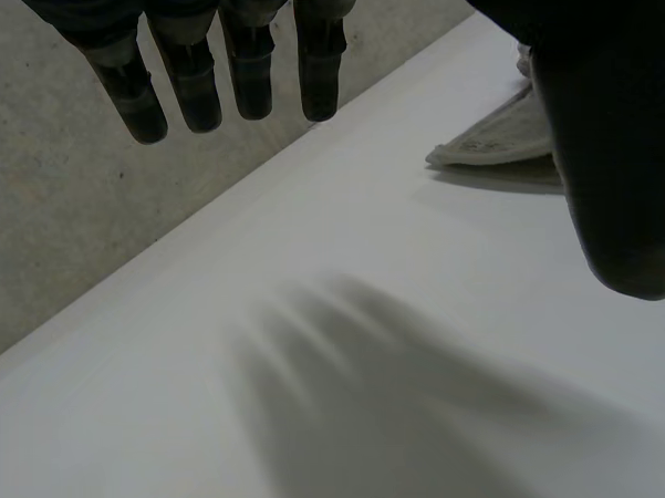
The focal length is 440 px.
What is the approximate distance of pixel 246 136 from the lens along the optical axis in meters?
0.662

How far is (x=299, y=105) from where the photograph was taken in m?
0.690

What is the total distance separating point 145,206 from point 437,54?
0.507m

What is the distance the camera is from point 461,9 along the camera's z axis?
79.2 cm

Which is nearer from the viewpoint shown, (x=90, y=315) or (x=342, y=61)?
(x=90, y=315)

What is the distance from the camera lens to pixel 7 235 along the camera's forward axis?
0.548 m

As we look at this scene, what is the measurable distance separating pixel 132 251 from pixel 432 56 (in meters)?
0.552

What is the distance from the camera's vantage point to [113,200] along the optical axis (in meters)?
0.596

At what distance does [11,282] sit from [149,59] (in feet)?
1.131

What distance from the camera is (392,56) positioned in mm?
747

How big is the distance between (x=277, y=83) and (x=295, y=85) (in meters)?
0.031

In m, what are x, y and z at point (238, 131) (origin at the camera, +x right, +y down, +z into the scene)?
(-0.141, -0.177, 0.654)

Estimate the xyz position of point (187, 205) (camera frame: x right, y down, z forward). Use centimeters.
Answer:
(-21.4, -6.4, 64.2)

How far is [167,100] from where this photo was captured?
600 millimetres

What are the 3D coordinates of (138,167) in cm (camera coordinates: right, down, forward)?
(-26.8, -11.3, 60.2)

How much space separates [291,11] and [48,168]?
16.00 inches

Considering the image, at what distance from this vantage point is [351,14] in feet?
2.286

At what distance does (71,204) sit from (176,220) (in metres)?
0.135

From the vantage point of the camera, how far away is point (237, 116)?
65.0 centimetres
